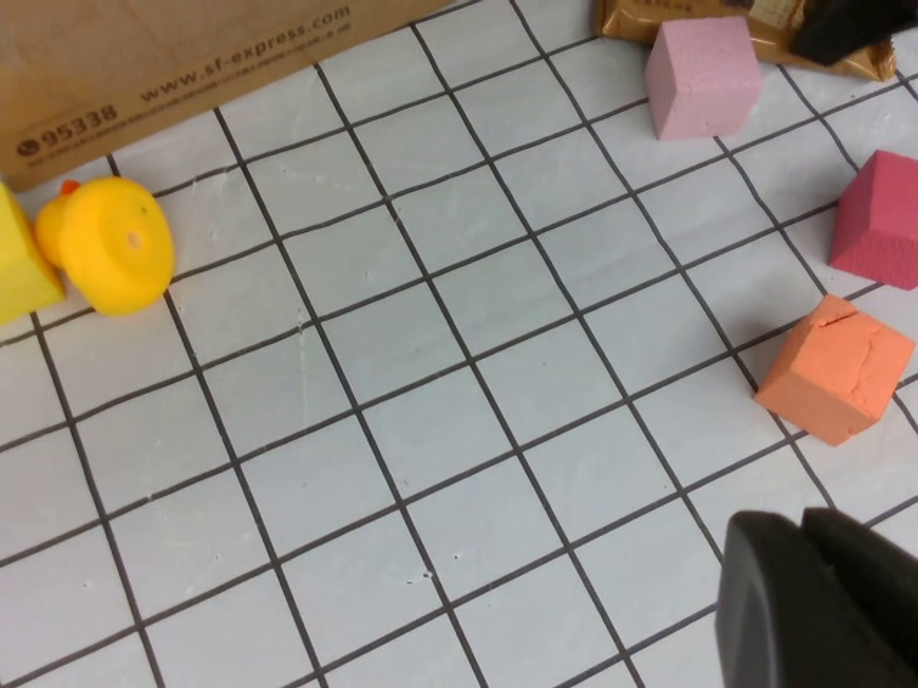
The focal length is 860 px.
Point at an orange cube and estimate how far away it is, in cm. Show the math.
Pixel: (835, 370)
Edges: (803, 429), (870, 315)
Size in pixels = √((870 - 803)² + (429 - 315)²) = 132 px
Real size ≈ 4.8 cm
Distance = focal length × real size / size in pixels = 860 × 4.8 / 132 = 31.3 cm
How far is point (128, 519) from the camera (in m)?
0.309
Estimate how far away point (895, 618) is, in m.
0.088
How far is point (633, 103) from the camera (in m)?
0.388
